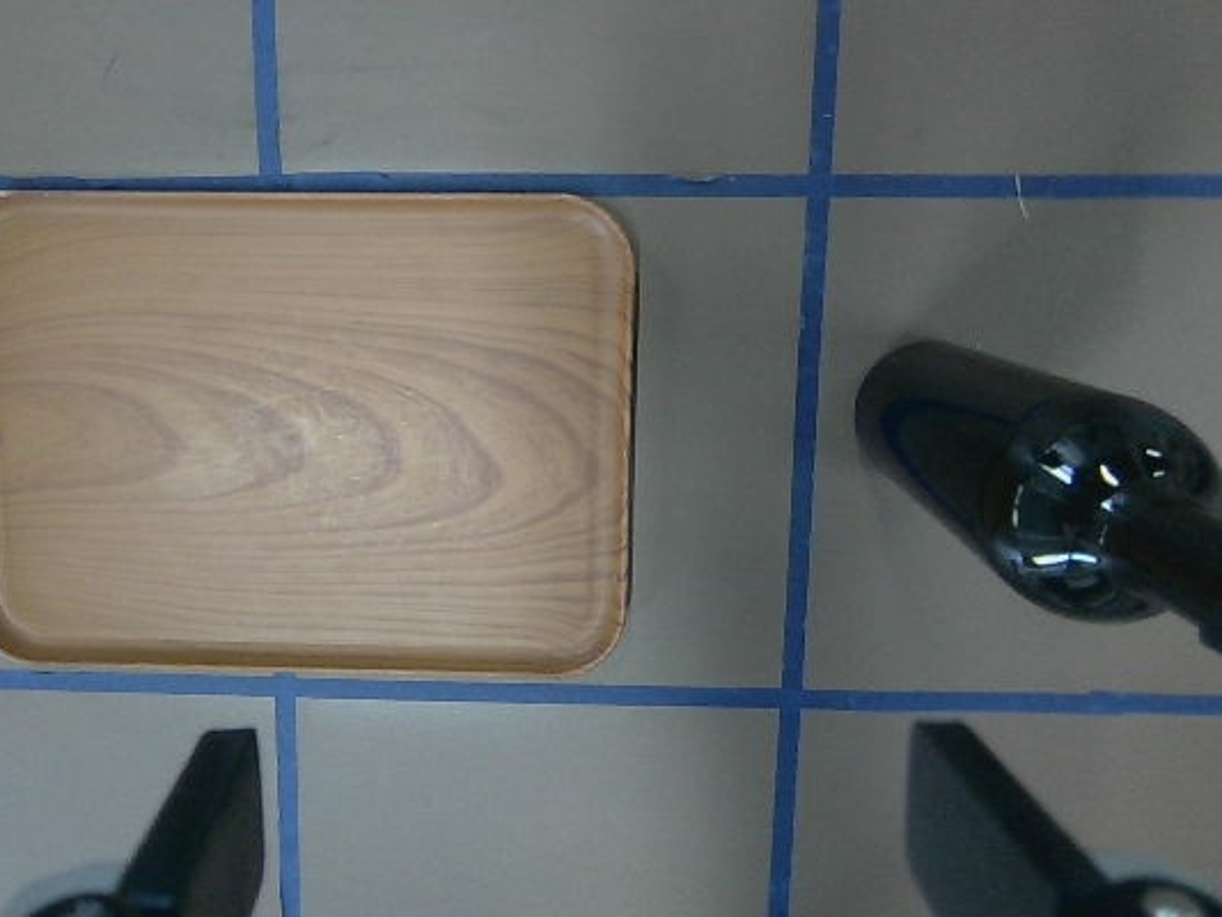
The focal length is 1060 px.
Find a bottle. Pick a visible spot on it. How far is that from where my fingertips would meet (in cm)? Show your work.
Where the fingertips would meet: at (576, 751), depth ≈ 16.0 cm
Bottle: at (1081, 491), depth ≈ 31.6 cm
Forward = object depth − fingertip depth = 31.6 − 16.0 = 15.6 cm
Right of the fingertips ≈ 16.2 cm
Down from the fingertips ≈ -2.1 cm
Distance = √(forward² + right² + down²) = √(15.6² + 16.2² + (-2.1)²) = 22.6 cm
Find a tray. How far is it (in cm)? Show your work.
Pixel: (276, 429)
Edge pixels: (288, 666), (291, 196)
Apparent span = √((291 − 288)² + (666 − 196)²) = 470 px
Real span ≈ 22.3 cm
Distance = focal length × real span ÷ apparent span = 1060 × 22.3 ÷ 470 = 50.3 cm
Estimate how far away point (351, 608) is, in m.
0.505
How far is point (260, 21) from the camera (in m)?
0.465
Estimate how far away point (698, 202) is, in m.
0.470
